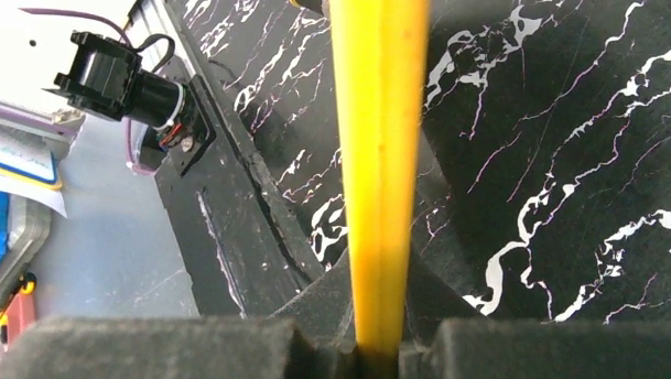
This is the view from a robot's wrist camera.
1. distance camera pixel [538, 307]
26.9 cm
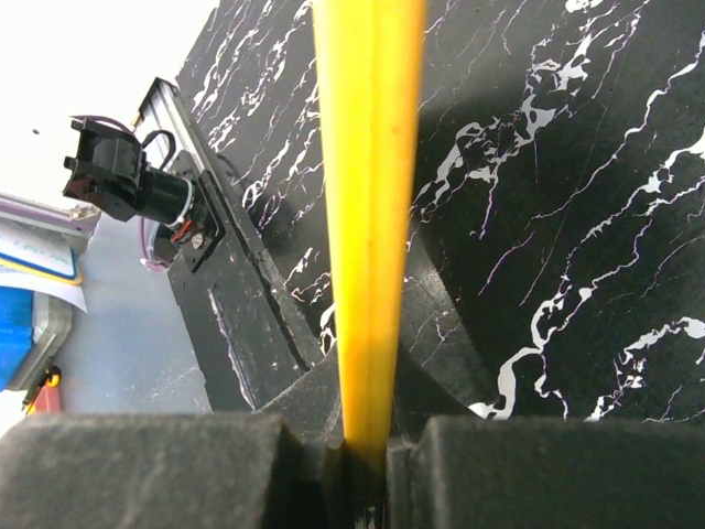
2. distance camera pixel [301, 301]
43.1 cm
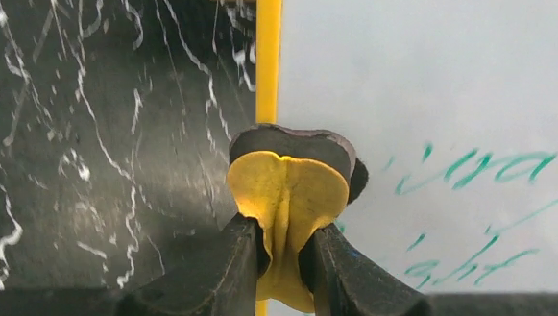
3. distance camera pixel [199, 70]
30.7 cm
